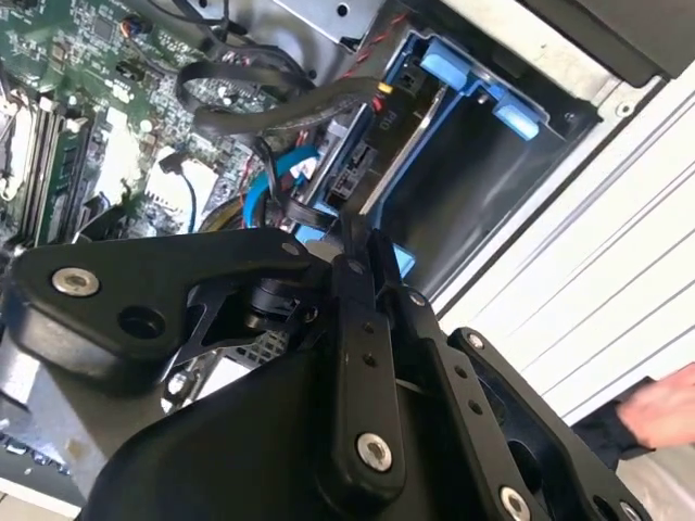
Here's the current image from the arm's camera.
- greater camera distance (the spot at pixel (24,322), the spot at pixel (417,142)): The spot at pixel (417,142)
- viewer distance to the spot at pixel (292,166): 0.226 m
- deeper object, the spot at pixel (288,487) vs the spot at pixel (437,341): The spot at pixel (437,341)
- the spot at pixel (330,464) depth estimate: 0.064 m
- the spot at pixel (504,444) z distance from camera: 0.080 m
